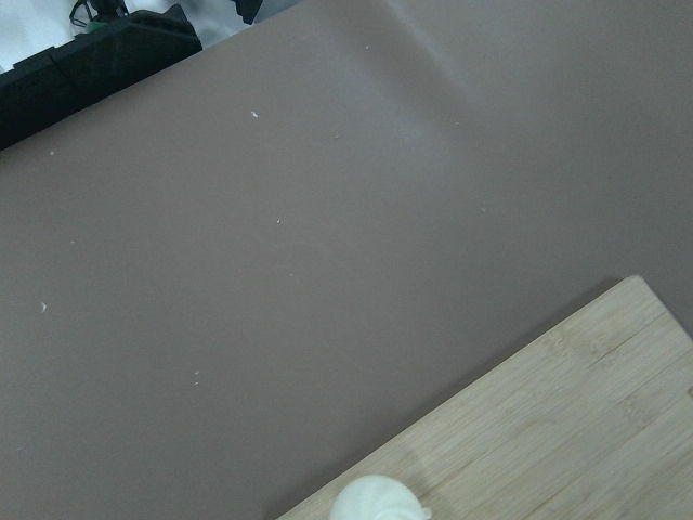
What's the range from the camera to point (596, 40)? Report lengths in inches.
17.5 inches
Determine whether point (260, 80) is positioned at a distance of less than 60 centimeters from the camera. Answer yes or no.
Yes
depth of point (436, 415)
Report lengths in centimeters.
34.2 centimeters
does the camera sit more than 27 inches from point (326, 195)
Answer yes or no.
No
